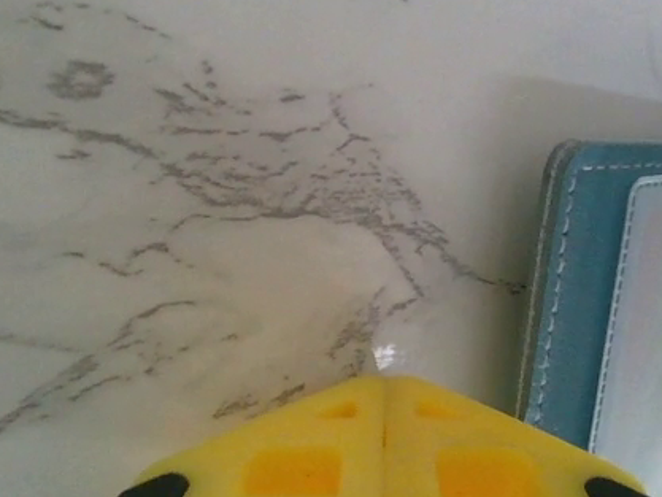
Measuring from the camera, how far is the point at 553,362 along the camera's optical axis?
0.297 feet

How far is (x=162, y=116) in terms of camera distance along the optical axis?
0.069m

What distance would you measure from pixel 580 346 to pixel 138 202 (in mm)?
67

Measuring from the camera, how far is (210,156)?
0.073m

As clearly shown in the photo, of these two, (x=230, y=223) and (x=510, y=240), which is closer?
(x=230, y=223)

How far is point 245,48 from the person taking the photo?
0.232 feet

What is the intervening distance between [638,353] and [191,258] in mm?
74

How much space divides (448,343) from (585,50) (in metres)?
0.051

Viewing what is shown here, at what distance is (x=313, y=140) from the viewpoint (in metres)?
0.078

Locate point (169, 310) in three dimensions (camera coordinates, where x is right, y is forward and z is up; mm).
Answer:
(-19, 76, -7)

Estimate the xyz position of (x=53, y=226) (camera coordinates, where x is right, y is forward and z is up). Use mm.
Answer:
(-29, 67, 2)

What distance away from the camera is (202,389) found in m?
0.081

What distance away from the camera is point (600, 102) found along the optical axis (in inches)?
3.84

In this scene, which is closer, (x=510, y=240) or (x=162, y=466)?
(x=162, y=466)

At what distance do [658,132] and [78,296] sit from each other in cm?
9.7

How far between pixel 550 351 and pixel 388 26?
52 mm

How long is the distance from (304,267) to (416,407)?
2.3 centimetres

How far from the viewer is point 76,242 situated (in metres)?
0.069

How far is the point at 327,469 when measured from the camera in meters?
0.071

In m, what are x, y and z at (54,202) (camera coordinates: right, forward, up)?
(-0.029, 0.067, 0.005)
